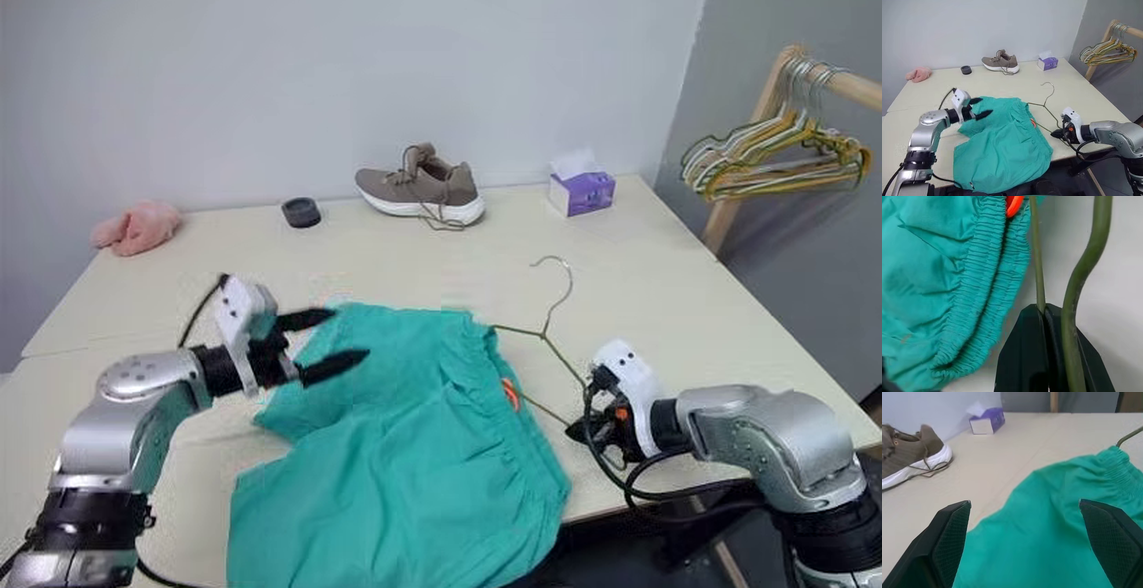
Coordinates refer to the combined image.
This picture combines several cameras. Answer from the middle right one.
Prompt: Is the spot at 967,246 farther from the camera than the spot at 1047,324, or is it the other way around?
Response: spot at 967,246

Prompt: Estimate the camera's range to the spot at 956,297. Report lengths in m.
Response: 0.123

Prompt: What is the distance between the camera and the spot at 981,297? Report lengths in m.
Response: 0.120

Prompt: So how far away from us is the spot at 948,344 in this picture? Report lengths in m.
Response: 0.121

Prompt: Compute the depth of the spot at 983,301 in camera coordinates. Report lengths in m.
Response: 0.120

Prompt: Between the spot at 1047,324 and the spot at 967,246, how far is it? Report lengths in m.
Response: 0.068

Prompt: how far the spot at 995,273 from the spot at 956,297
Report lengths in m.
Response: 0.027

